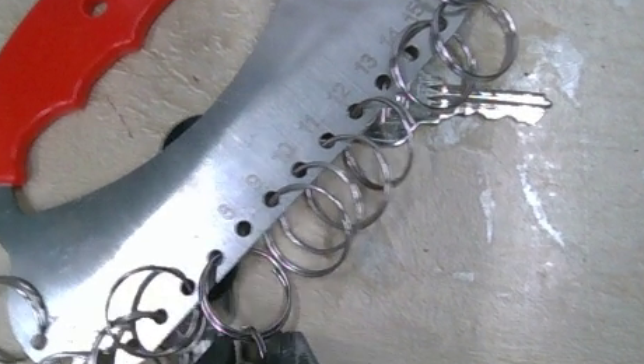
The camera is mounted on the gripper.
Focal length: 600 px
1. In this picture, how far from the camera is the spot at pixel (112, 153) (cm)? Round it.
Approx. 16 cm.
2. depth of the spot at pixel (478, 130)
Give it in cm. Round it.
Approx. 16 cm.
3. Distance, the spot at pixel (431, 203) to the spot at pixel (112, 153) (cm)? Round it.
Approx. 8 cm.
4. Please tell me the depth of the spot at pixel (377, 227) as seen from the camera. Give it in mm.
Approx. 154 mm.
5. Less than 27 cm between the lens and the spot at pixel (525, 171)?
Yes.
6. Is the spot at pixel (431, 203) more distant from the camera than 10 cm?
Yes.
